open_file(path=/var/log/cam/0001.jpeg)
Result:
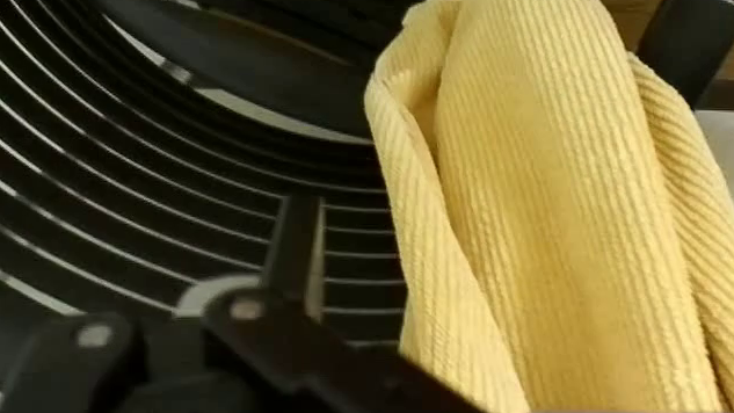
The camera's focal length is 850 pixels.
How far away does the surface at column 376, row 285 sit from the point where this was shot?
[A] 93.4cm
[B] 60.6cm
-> B
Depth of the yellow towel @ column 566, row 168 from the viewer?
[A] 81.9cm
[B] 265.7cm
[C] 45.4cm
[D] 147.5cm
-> C
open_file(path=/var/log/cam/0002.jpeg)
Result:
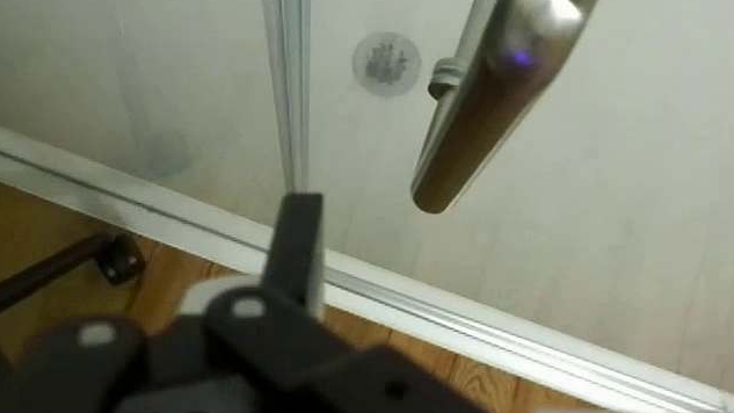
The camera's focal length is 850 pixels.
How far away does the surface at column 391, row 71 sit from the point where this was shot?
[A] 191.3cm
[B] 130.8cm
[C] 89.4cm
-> B
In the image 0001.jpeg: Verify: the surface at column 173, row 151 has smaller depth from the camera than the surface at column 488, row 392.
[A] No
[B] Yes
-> A
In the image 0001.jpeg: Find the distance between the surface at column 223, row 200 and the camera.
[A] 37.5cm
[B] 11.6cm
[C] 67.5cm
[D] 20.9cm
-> C
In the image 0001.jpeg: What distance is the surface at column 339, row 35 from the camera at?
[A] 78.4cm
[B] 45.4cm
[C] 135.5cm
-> A
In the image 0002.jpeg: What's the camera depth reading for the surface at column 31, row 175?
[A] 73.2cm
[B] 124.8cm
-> B
